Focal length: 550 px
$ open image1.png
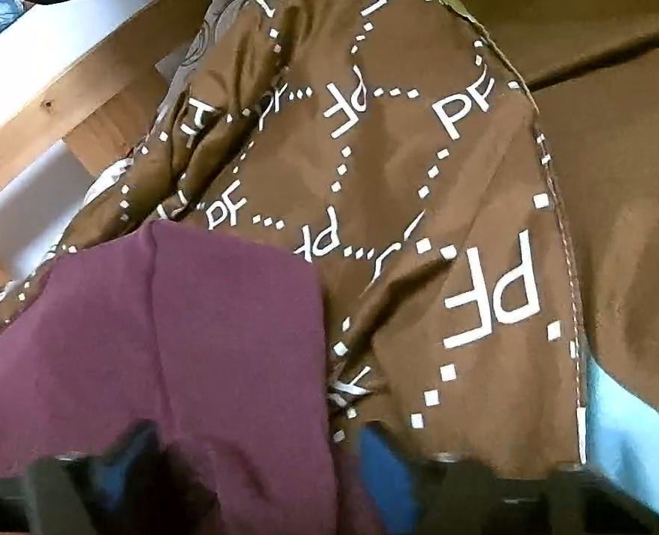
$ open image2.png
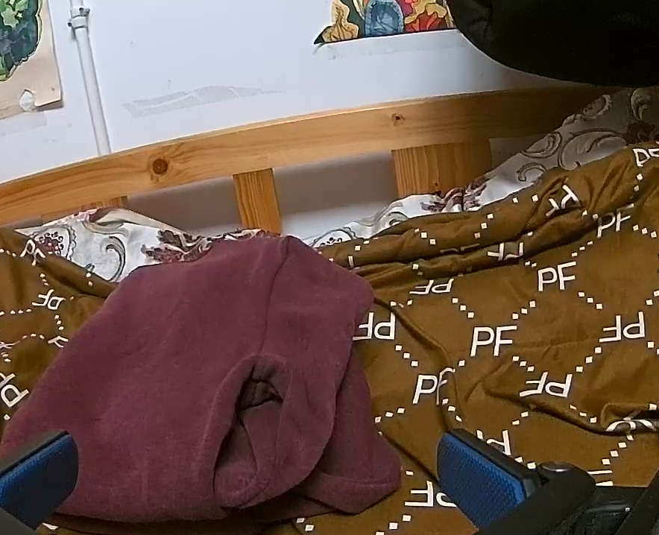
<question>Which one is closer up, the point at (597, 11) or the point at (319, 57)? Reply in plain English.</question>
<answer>The point at (597, 11) is nearer the lens.</answer>
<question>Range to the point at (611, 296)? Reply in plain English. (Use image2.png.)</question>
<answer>Roughly 36.9 centimetres.</answer>
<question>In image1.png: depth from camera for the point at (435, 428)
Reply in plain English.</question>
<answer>Maybe 15.2 centimetres.</answer>
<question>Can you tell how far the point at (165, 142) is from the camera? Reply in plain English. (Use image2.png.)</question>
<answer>Around 64.2 centimetres.</answer>
